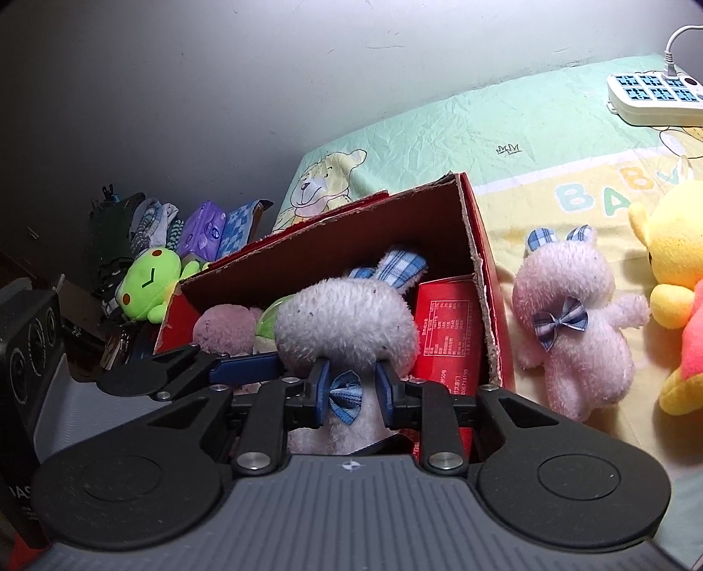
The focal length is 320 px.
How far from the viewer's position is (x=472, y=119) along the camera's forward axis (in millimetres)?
407

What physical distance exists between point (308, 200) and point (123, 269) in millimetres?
440

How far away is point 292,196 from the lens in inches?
21.54

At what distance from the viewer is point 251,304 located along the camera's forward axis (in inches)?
12.24

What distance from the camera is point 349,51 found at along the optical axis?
17.12 inches

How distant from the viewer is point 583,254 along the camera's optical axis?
0.17m

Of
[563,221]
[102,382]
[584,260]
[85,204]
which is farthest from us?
[85,204]

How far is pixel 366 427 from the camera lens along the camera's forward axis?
12.3 cm

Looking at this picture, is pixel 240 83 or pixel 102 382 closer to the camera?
pixel 102 382

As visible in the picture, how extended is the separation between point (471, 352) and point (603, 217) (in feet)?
0.68

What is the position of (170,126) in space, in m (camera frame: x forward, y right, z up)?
(0.579, -0.401, 0.349)

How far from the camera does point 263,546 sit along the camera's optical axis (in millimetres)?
36

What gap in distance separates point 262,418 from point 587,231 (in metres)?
0.27

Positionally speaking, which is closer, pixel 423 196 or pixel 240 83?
pixel 423 196

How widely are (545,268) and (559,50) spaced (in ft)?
1.51

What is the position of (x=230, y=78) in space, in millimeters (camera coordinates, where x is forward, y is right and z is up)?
(487, -225, 381)

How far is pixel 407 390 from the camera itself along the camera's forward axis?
10.2 centimetres

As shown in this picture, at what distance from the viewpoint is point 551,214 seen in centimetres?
27.0

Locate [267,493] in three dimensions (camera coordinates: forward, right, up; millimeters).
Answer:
(48, -15, -36)

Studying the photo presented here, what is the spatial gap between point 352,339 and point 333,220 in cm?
11.0

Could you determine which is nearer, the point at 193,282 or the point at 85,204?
the point at 193,282

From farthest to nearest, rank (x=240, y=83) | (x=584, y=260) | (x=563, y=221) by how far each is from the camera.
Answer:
(x=240, y=83) → (x=563, y=221) → (x=584, y=260)

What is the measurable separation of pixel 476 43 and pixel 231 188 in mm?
613
